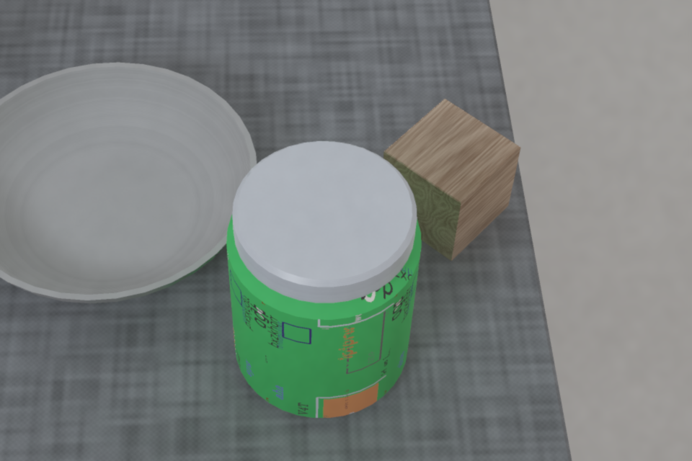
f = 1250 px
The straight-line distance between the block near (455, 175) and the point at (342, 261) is 12.3 cm.
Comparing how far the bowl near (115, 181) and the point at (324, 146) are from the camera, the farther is the bowl near (115, 181).
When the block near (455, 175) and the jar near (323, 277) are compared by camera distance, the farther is the block.
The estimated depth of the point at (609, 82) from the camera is 156.5 cm.
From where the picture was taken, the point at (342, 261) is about 48.1 cm away.
